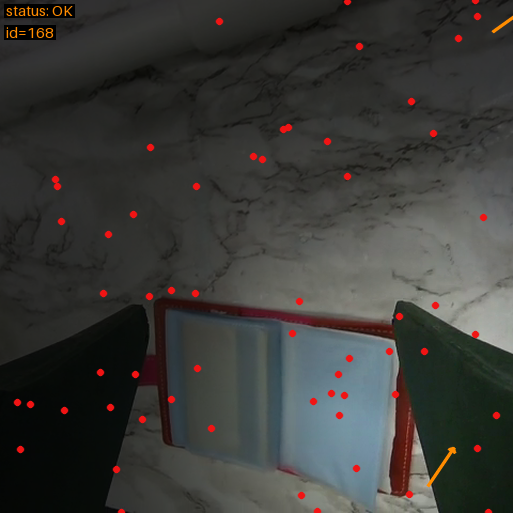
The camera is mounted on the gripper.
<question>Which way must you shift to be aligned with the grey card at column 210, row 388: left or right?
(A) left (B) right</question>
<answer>A</answer>
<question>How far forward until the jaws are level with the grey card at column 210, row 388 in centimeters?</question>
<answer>2.2 centimetres</answer>
